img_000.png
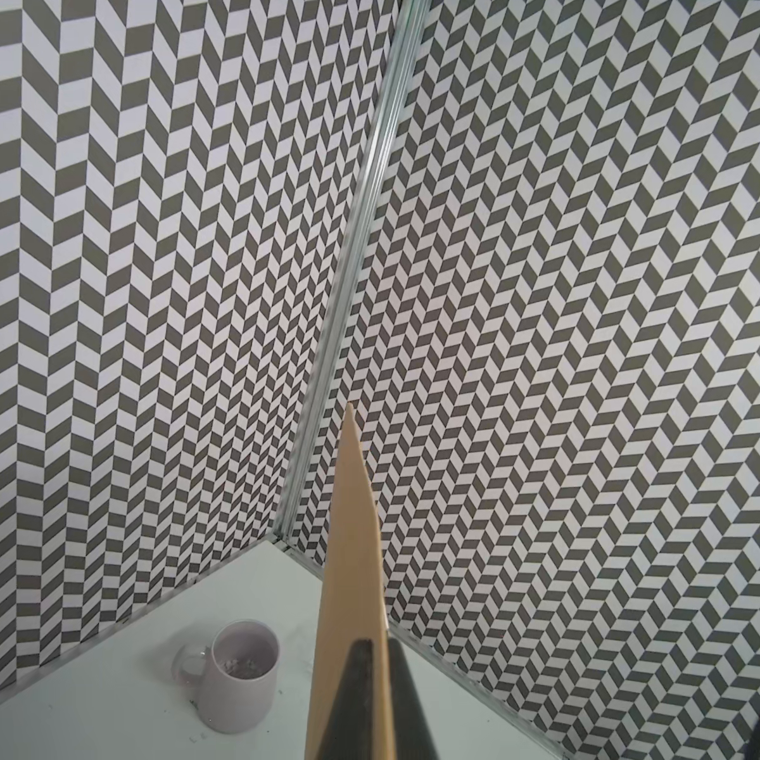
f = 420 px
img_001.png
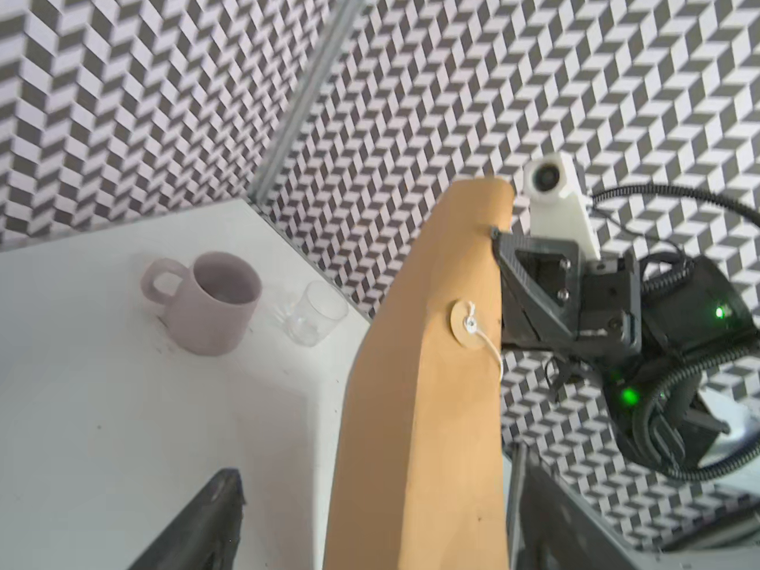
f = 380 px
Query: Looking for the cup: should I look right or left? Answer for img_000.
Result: Left.
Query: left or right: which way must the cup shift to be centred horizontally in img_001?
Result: Right.
